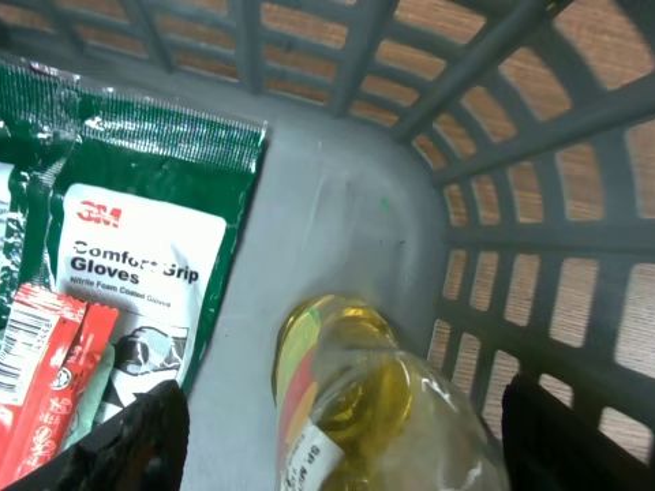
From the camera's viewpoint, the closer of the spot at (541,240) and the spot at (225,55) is the spot at (541,240).
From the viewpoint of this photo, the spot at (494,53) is 11.3cm away.
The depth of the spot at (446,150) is 16.8cm.
